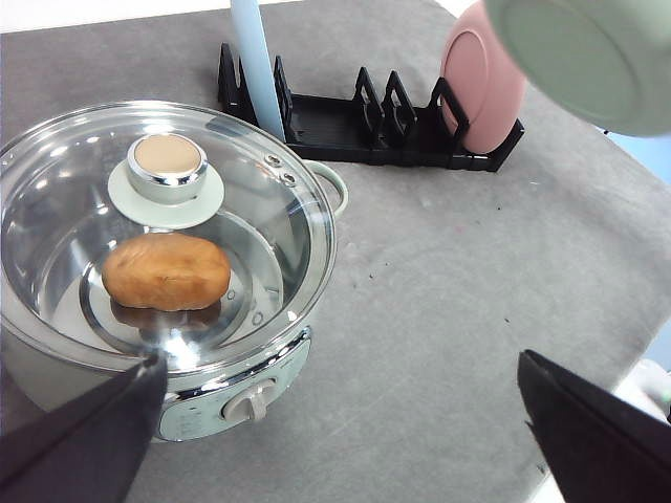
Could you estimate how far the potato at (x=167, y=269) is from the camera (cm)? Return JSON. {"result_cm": 35.9}
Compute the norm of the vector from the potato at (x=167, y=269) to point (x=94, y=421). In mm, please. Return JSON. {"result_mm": 289}
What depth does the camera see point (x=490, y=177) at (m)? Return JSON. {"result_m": 0.721}
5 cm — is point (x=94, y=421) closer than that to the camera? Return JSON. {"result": false}
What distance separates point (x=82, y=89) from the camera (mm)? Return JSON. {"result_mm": 592}
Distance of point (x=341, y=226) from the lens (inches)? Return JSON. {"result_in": 22.6}
